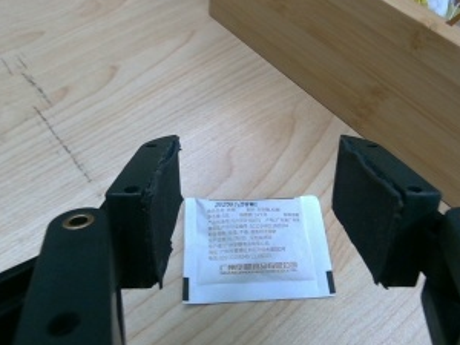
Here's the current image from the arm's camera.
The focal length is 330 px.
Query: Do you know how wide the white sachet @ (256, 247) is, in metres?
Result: My estimate is 0.05 metres.
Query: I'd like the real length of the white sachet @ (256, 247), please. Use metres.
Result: Roughly 0.07 metres at its longest.
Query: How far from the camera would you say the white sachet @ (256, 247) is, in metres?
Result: It's roughly 0.15 metres from the lens.
